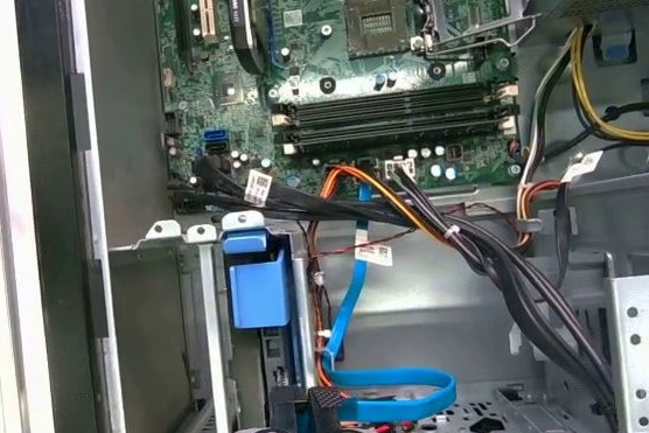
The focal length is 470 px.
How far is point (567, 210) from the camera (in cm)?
24.8
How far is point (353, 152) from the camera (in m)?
0.318
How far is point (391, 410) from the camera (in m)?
0.169
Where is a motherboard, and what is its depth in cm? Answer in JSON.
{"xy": [313, 57], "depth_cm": 32.8}
